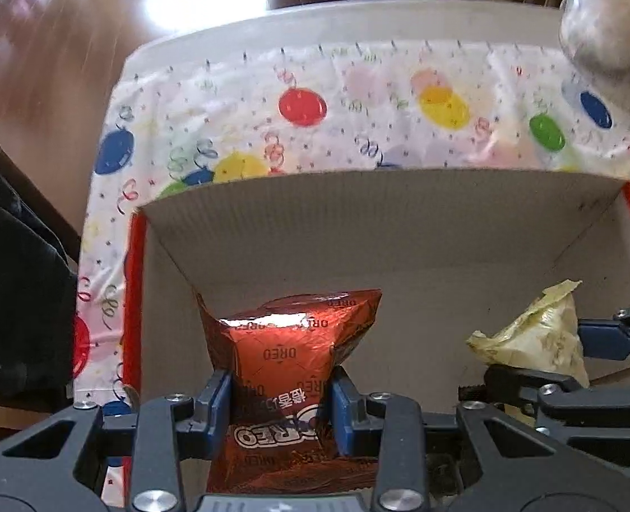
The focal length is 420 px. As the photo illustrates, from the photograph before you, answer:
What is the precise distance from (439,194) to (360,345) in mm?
111

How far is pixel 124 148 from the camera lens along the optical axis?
0.342 metres

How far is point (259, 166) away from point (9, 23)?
287.9cm

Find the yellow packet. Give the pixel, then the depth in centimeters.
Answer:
(531, 335), 16.8 centimeters

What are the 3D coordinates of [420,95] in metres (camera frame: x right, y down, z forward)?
(0.099, -0.149, 0.363)

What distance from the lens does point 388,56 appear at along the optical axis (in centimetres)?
38.8

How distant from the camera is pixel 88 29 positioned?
66.96 inches

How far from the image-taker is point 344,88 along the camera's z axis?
1.204ft

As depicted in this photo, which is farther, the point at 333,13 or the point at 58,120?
the point at 58,120

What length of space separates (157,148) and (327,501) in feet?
1.121

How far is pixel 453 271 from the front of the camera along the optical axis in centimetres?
28.5

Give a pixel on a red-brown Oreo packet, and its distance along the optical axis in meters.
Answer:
[289,346], 0.141 meters

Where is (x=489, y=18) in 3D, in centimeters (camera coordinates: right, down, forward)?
(22.0, -29.4, 42.8)

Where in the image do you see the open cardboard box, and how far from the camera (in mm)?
[373, 217], 226 mm

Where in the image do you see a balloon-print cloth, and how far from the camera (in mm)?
(339,100), 360 mm

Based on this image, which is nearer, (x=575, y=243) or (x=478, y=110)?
(x=575, y=243)

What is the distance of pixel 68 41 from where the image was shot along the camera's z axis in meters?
1.669

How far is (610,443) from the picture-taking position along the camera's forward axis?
3.54 inches

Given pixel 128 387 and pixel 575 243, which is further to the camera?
pixel 575 243

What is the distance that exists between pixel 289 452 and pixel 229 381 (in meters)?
0.032

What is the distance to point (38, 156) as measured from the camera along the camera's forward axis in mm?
1339
